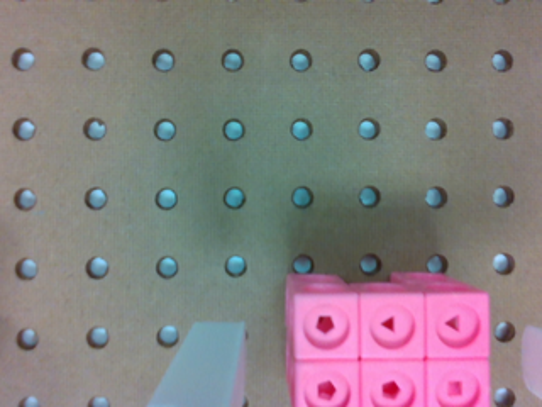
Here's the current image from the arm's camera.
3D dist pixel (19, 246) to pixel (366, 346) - 12.1 cm.
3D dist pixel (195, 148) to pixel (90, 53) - 5.0 cm.
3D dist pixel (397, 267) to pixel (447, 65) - 7.4 cm.
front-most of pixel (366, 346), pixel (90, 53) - Pixel (366, 346).
